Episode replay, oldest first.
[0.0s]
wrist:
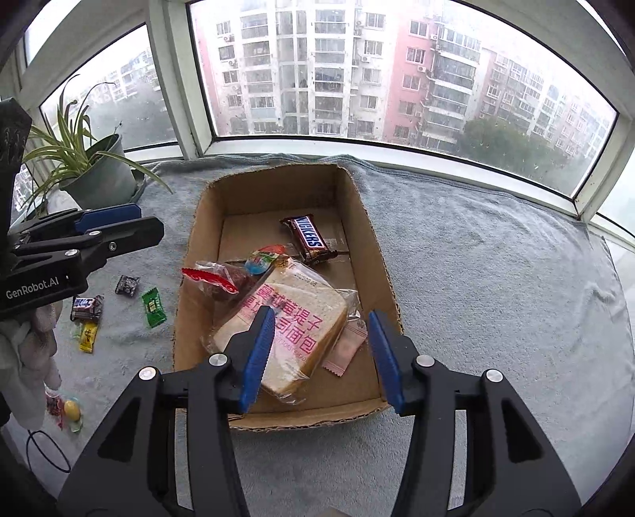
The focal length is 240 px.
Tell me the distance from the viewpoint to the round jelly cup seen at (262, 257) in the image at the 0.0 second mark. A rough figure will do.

10 inches.

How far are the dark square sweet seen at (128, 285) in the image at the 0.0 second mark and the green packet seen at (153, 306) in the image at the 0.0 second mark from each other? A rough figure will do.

2 inches.

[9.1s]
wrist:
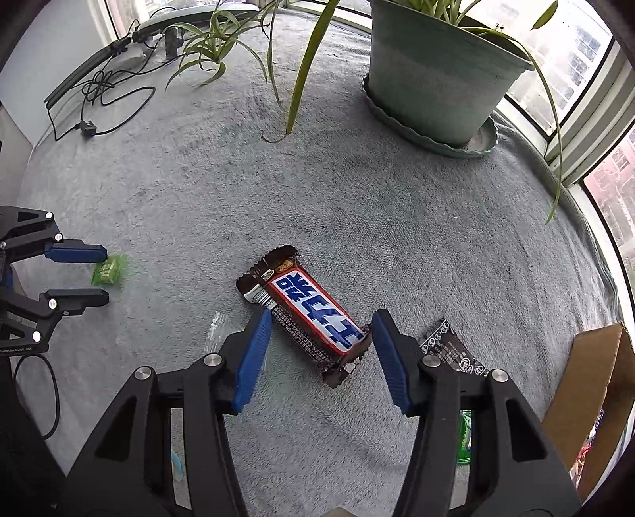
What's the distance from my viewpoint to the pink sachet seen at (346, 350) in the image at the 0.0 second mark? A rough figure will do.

8 inches.

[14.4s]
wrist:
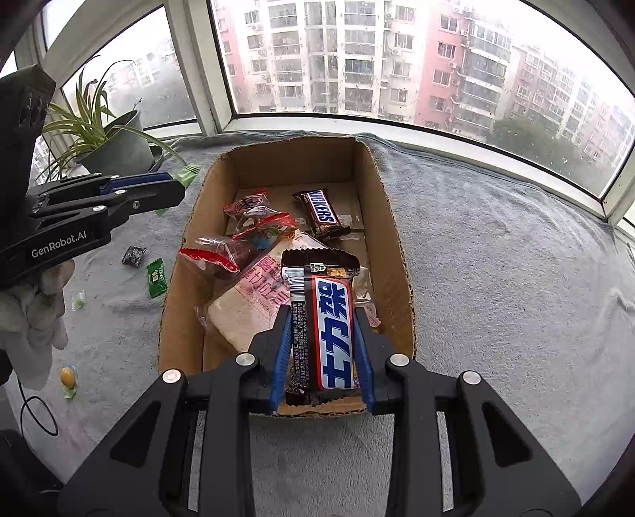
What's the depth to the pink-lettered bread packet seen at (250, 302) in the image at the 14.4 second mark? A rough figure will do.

7 inches.

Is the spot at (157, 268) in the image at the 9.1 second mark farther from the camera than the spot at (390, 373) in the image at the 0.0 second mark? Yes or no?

Yes.

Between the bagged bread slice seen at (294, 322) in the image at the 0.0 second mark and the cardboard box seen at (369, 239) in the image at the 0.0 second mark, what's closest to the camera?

The bagged bread slice.

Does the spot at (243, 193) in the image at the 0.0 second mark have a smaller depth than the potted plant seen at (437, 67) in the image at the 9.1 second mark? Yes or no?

No.

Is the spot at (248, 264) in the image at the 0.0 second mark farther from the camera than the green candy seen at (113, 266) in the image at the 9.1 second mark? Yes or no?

Yes.

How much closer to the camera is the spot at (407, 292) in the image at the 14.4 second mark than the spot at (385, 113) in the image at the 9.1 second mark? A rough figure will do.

1 inch.

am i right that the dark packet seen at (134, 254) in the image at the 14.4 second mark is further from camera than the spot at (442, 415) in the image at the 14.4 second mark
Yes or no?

Yes.

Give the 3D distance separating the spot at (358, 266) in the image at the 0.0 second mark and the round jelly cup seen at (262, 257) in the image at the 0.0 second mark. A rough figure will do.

4 inches.

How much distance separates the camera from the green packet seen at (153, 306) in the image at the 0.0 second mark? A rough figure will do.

9 inches.

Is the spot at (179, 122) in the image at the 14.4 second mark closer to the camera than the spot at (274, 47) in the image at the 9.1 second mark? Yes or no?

No.

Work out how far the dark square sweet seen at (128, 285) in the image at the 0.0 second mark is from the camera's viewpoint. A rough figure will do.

10 inches.

